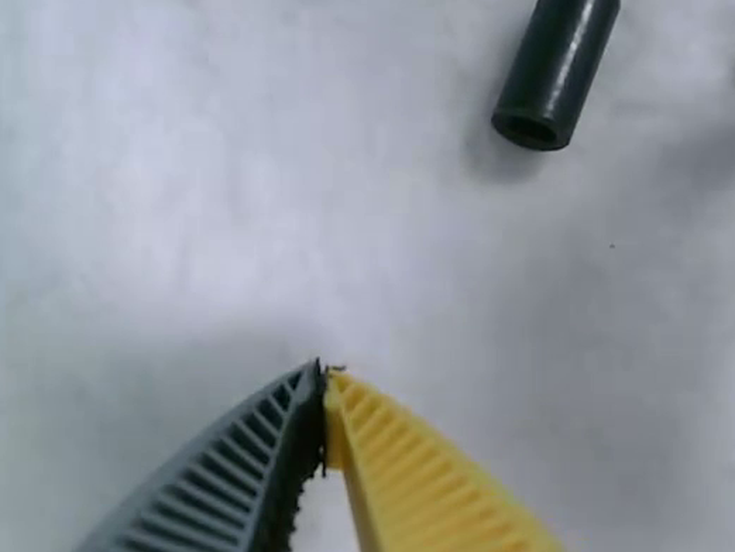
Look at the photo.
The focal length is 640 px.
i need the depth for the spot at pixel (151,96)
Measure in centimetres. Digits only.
15.1
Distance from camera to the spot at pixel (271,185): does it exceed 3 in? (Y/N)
Y
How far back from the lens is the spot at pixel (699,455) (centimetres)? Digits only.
13.6
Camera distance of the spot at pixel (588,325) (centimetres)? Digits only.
14.1
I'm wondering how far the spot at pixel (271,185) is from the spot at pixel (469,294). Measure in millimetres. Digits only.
52
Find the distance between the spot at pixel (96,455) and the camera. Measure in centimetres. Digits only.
14.0
